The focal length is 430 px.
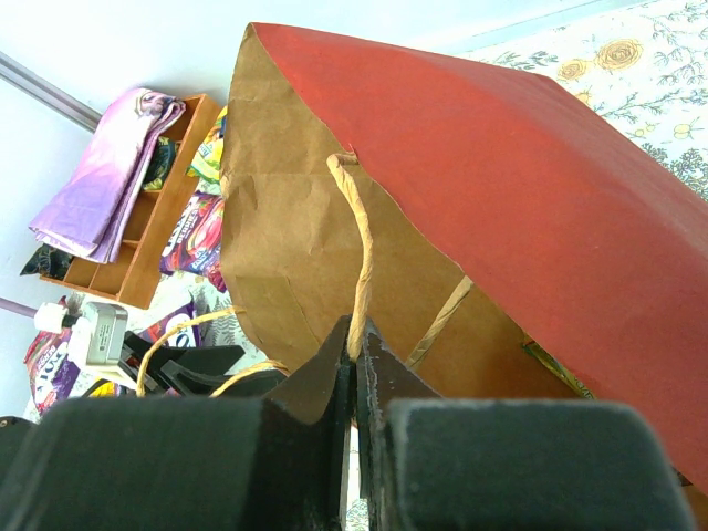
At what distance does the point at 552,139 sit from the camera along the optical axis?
18.1 cm

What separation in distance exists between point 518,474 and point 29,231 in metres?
0.939

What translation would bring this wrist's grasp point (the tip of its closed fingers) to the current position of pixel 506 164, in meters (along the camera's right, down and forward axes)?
(0.059, -0.060, 0.021)

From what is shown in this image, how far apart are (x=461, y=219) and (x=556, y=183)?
0.043 metres

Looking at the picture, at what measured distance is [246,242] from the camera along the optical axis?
274 millimetres

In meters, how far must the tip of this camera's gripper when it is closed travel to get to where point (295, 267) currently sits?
0.119

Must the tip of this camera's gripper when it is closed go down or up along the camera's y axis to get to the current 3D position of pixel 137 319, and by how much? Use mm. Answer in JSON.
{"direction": "down", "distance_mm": 54}

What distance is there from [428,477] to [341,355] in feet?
0.244

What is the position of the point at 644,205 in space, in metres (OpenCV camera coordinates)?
(0.110, -0.025, 0.165)

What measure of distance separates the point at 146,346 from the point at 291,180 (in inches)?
9.94

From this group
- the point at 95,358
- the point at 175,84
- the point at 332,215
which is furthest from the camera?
the point at 175,84

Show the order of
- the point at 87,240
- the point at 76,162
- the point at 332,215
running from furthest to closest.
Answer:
the point at 76,162
the point at 87,240
the point at 332,215

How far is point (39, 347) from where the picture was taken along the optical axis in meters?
0.716

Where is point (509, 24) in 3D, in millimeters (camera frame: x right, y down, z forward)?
(177, -287, 500)

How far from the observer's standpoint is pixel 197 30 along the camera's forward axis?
1.935ft

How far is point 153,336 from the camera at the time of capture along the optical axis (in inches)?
22.09

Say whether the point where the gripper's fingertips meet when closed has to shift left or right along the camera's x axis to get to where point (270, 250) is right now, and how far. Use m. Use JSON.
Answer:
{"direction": "left", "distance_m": 0.053}

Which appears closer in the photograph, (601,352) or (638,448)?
(638,448)

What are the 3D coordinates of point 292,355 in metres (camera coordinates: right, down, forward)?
(-0.038, 0.050, 0.255)

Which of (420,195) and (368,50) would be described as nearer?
(420,195)

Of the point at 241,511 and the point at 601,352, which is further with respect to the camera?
the point at 601,352

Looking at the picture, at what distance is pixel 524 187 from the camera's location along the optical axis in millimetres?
163

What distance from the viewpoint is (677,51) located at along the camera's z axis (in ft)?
1.265

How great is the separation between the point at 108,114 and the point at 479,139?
2.518 ft

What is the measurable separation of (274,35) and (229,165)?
7.9cm

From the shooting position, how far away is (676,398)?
0.402 feet

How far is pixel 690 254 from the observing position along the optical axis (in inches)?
5.96
